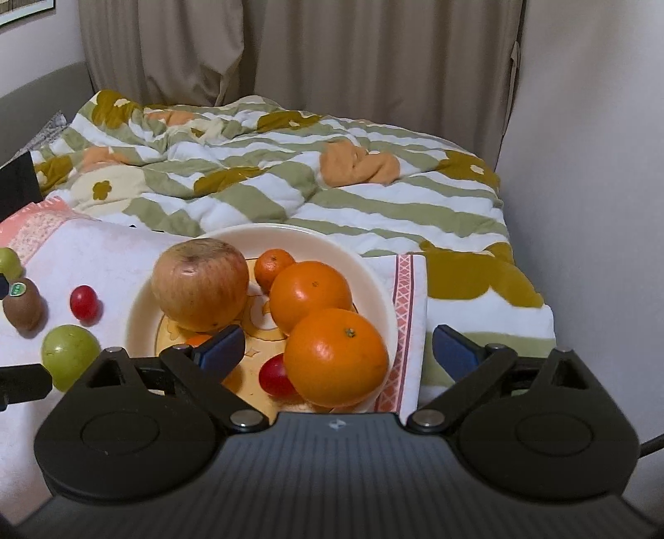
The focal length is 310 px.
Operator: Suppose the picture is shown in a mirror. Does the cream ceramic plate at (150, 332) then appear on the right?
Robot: Yes.
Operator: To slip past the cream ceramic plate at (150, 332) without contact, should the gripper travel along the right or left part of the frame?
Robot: Right.
